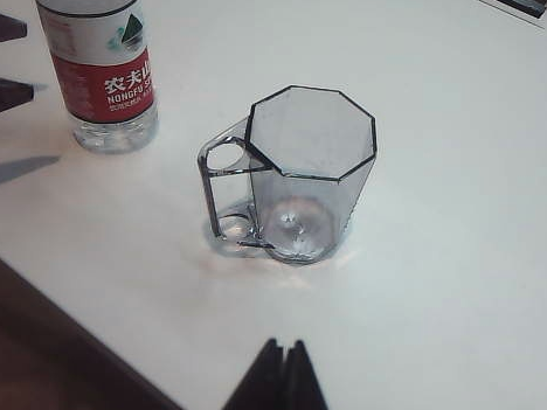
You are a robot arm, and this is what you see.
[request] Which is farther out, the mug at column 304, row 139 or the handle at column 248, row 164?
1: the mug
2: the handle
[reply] 1
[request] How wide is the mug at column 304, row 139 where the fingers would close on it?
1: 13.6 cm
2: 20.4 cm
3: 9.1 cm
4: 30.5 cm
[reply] 3
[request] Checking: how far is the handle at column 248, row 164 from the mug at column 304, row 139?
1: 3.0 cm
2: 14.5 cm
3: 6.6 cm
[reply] 3
